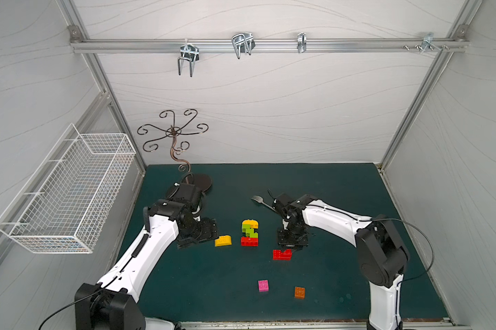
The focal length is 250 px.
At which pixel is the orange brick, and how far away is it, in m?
(299, 291), 0.841 m
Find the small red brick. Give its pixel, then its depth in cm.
(246, 241), 95.9 cm
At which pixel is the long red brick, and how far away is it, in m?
(279, 255), 0.922 m
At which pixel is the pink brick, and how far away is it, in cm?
(263, 285), 85.7 cm
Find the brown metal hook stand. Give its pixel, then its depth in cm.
(203, 182), 113.9 cm
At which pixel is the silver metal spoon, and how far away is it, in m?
(259, 199), 1.102 m
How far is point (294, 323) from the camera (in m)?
0.812
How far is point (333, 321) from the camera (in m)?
0.801
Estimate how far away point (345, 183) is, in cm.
118.5
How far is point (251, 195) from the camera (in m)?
1.119
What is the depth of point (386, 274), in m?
0.517
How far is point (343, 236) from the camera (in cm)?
59.2
